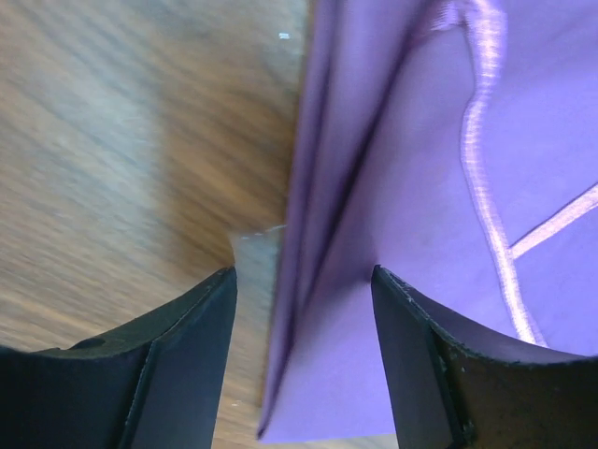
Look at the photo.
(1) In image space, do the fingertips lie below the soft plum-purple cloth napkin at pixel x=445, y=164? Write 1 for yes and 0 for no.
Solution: 1
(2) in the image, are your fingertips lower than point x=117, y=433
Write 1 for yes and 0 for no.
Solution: 0
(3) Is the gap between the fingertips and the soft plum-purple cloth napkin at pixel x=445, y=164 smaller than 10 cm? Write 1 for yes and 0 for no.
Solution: 1
